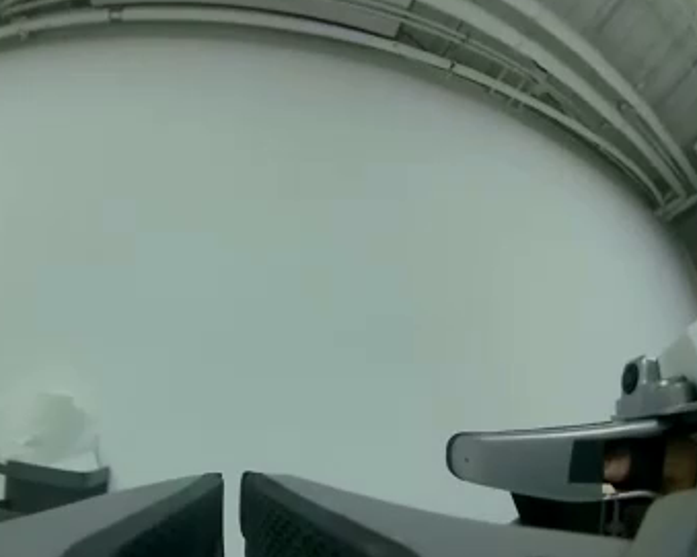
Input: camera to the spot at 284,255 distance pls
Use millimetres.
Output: 567
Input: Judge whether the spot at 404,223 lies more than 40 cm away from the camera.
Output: Yep
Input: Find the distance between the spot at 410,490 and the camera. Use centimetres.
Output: 45.5
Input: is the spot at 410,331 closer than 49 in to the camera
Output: Yep
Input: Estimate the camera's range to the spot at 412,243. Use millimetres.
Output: 717
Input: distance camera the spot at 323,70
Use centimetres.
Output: 102.8
